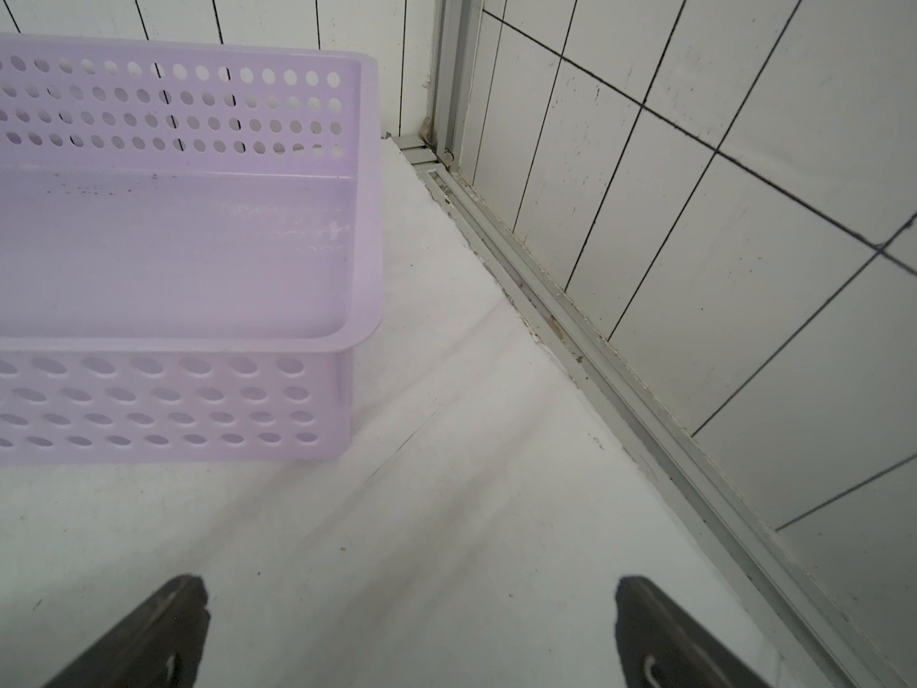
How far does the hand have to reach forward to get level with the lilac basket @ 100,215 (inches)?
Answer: The lilac basket @ 100,215: 9.6 inches.
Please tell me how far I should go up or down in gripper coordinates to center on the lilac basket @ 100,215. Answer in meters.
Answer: Shift 0.037 meters up.
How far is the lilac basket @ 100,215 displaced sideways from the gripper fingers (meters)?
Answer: My estimate is 0.221 meters to the left.
